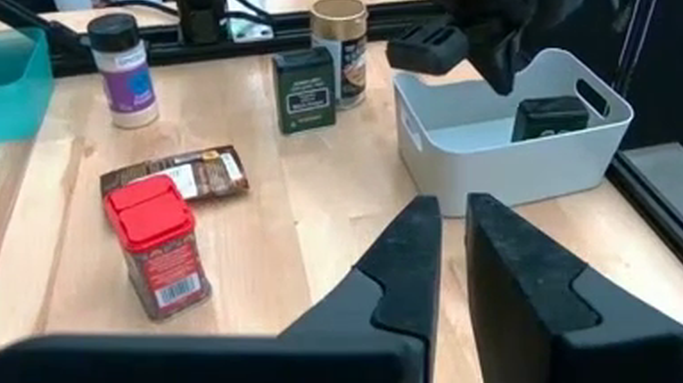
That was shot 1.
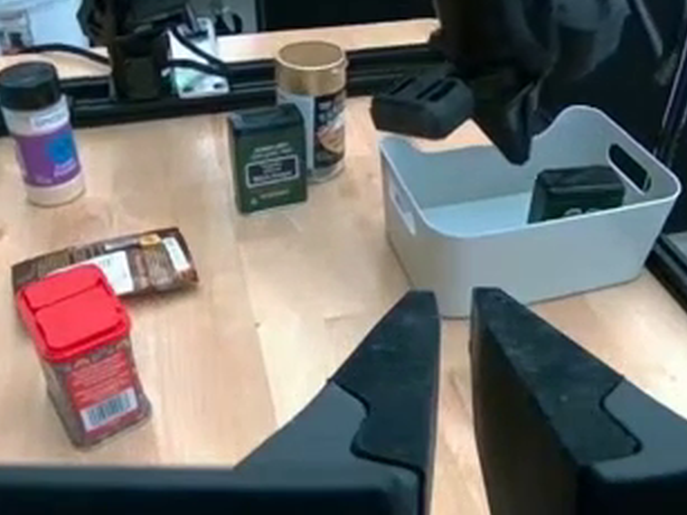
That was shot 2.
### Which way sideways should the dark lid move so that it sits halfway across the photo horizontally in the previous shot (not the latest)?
right

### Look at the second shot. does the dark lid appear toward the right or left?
left

